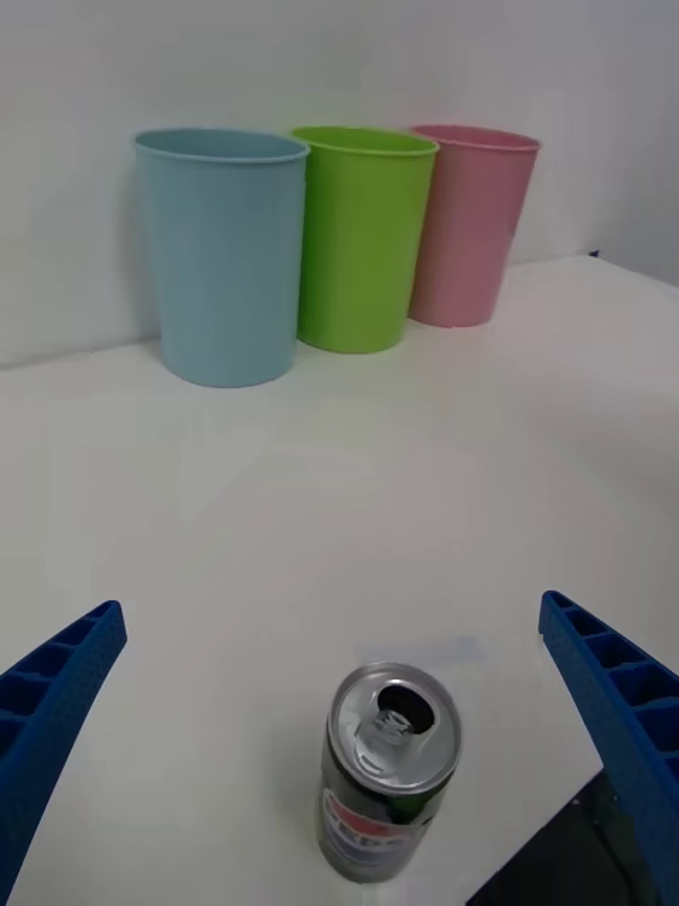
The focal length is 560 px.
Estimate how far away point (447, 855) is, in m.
0.270
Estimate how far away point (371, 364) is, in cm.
66.5
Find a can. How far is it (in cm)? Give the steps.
Pixel: (389, 772)
Endpoints: (321, 766), (449, 782)
Size in the image = √((449 − 321)² + (782 − 766)²) = 129 px
Physical size ≈ 5.1 cm
Distance from the camera = focal length × physical size ÷ size in the image = 560 × 5.1 ÷ 129 = 22.1 cm
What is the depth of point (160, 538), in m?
0.422
